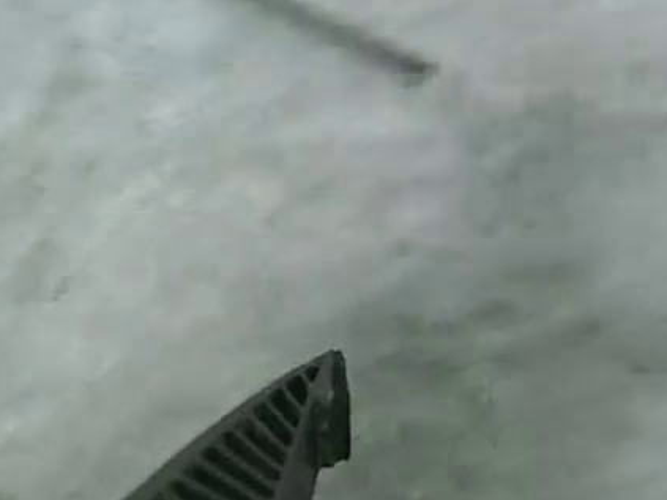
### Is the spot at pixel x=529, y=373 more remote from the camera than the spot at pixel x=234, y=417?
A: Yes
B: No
A

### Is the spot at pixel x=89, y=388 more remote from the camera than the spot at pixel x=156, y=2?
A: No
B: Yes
A

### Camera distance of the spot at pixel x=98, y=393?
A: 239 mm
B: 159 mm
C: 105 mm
B

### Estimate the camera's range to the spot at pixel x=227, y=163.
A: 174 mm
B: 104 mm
A

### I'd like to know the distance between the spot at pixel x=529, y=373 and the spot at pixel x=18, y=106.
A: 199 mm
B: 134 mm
B

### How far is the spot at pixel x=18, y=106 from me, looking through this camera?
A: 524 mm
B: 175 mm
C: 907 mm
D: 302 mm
B

